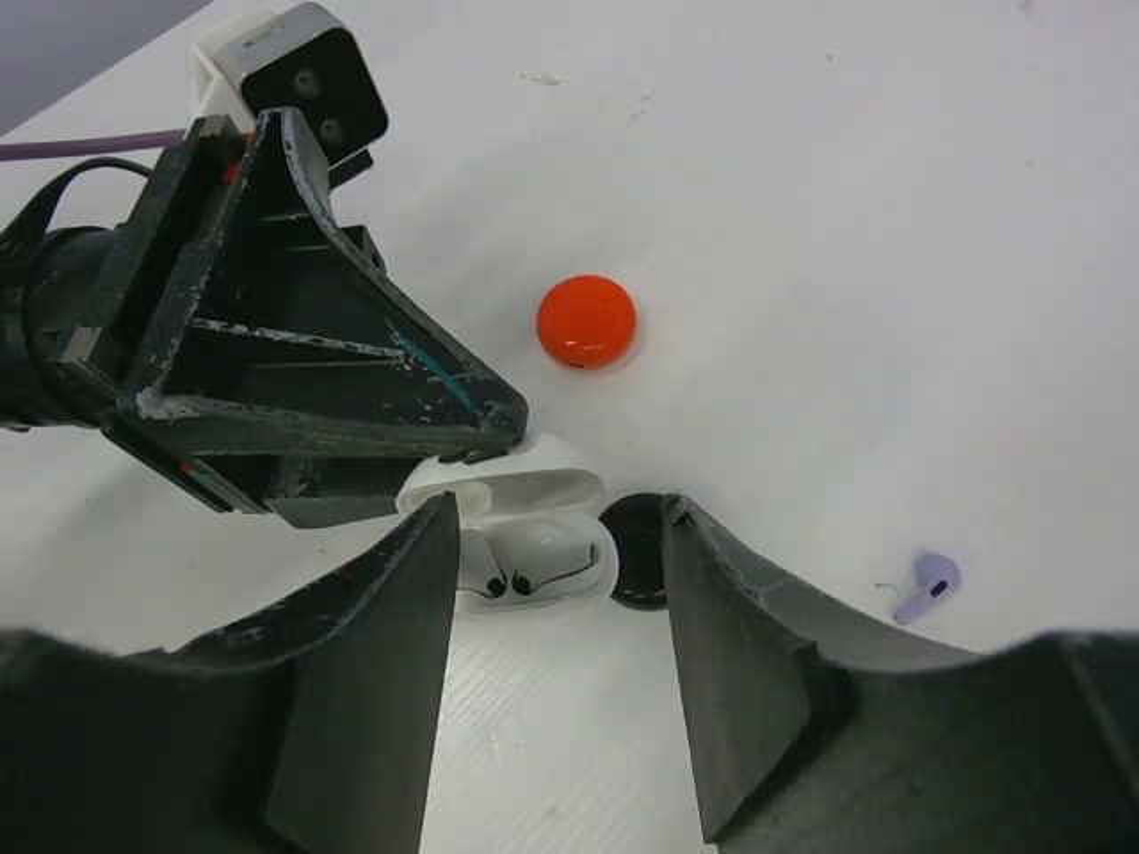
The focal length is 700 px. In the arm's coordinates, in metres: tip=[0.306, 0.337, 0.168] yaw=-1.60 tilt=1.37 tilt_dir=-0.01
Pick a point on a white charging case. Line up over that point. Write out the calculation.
White charging case: pixel (531, 525)
Going straight down, the gripper lands at: (564, 519)
Offset right in the picture: about -0.008 m
Offset up in the picture: about -0.002 m
Picture right, in the arm's axes = (cos(yaw), sin(yaw)) = (cos(-1.60), sin(-1.60)) = (-0.029, -1.000)
Picture up, in the arm's axes = (-sin(yaw), cos(yaw)) = (1.000, -0.029)
Move = offset right * picture right + offset up * picture up = -0.008 * (-0.029, -1.000) + (-0.002) * (1.000, -0.029) = (-0.002, 0.008) m
New position = tip + move = (0.306, 0.337) + (-0.002, 0.008) = (0.304, 0.345) m
Length of the move = sqrt((-0.002)^2 + 0.008^2) = 0.008 m
Lined up to begin with (within 0.02 m)? 0.008 < 0.02, so yes
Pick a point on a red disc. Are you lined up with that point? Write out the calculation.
Red disc: pixel (588, 315)
Going straight down, the gripper lands at: (564, 519)
Offset right in the picture: about -0.002 m
Offset up in the picture: about 0.147 m
Picture right, in the arm's axes = (cos(yaw), sin(yaw)) = (cos(-1.60), sin(-1.60)) = (-0.029, -1.000)
Picture up, in the arm's axes = (-sin(yaw), cos(yaw)) = (1.000, -0.029)
Move = offset right * picture right + offset up * picture up = -0.002 * (-0.029, -1.000) + 0.147 * (1.000, -0.029) = (0.147, -0.002) m
New position = tip + move = (0.306, 0.337) + (0.147, -0.002) = (0.453, 0.335) m
Length of the move = sqrt(0.147^2 + (-0.002)^2) = 0.147 m
Lined up (within 0.02 m)? 0.147 >= 0.02, so no
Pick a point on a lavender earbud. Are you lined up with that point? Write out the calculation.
Lavender earbud: pixel (935, 573)
Going straight down, the gripper lands at: (564, 519)
Offset right in the picture: about 0.131 m
Offset up in the picture: about 0.020 m (as if seen from straight overhead; perspective puts the point's pixel below the landing spot)
Picture right, in the arm's axes = (cos(yaw), sin(yaw)) = (cos(-1.60), sin(-1.60)) = (-0.029, -1.000)
Picture up, in the arm's axes = (-sin(yaw), cos(yaw)) = (1.000, -0.029)
Move = offset right * picture right + offset up * picture up = 0.131 * (-0.029, -1.000) + 0.020 * (1.000, -0.029) = (0.016, -0.132) m
New position = tip + move = (0.306, 0.337) + (0.016, -0.132) = (0.322, 0.205) m
Length of the move = sqrt(0.016^2 + (-0.132)^2) = 0.133 m
Lined up (within 0.02 m)? 0.133 >= 0.02, so no
